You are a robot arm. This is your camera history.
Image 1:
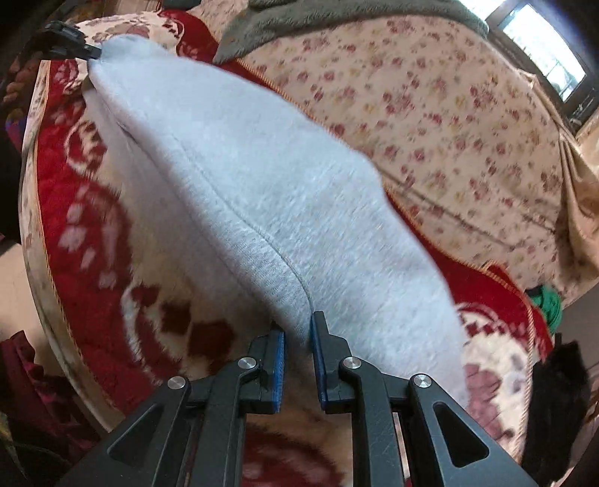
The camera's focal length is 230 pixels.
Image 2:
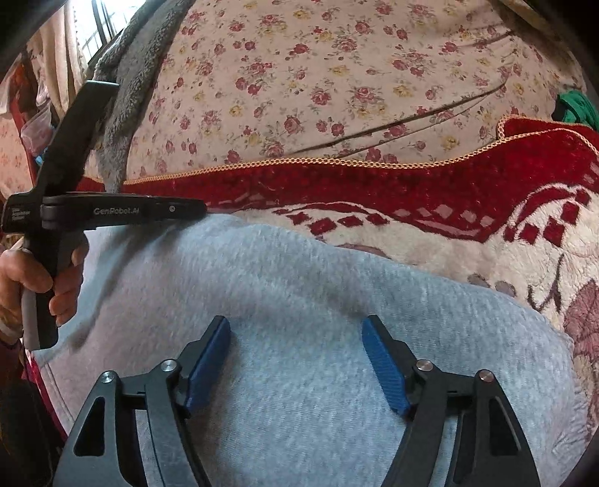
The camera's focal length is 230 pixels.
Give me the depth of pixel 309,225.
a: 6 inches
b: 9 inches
b
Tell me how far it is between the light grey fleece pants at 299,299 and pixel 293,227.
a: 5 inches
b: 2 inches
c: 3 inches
a
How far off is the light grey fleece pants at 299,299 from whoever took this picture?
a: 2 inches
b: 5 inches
b
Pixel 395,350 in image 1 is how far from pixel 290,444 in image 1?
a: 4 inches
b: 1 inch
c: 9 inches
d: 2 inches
a
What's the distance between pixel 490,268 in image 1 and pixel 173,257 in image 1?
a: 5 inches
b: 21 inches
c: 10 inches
b
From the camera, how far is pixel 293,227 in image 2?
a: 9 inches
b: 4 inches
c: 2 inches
a
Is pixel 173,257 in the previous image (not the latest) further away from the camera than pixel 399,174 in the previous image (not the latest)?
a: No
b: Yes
a
